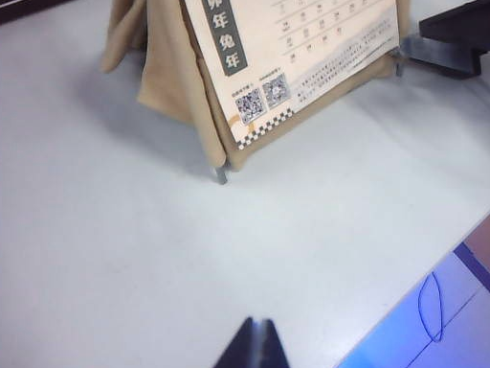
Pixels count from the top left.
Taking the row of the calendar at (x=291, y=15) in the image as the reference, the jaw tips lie below it.
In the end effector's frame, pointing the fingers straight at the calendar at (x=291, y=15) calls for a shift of 2 millimetres to the right and 24 millimetres up.
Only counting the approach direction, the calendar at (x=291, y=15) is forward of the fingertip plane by 201 millimetres.
